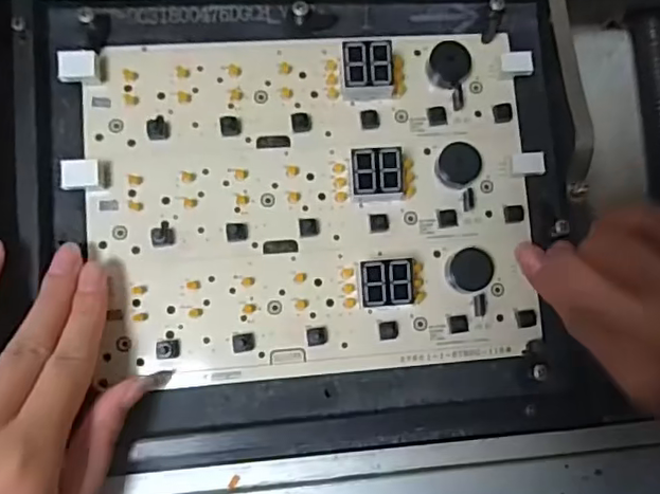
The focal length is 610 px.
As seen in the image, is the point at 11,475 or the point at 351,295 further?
the point at 351,295

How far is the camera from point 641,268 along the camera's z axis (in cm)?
21.8

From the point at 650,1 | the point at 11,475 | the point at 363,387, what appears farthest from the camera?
the point at 650,1

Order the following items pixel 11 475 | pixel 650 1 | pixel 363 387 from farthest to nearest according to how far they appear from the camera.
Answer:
pixel 650 1 > pixel 363 387 > pixel 11 475

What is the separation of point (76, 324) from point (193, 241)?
6.3 cm

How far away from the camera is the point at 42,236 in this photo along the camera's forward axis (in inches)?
11.44

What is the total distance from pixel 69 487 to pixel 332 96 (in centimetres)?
20.8

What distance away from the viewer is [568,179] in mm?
292

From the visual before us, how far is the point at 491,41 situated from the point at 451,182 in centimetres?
7.9

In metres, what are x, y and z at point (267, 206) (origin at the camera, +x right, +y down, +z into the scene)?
(-0.030, -0.020, 0.301)

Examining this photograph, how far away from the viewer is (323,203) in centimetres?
30.1

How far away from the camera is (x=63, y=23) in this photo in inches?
12.41

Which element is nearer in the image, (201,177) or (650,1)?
(201,177)

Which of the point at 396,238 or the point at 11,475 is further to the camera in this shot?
the point at 396,238

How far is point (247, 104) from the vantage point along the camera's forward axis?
30.7 cm

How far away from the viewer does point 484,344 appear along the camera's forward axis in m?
0.293

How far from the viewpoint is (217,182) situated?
30.1cm

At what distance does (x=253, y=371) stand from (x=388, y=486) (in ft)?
0.267

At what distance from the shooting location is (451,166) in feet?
0.979

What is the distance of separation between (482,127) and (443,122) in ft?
0.068

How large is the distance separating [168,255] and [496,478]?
0.187 metres

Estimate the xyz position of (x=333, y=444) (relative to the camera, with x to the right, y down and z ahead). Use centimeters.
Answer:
(0.2, 9.3, 28.4)

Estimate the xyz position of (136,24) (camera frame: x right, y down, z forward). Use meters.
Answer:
(-0.096, -0.110, 0.312)
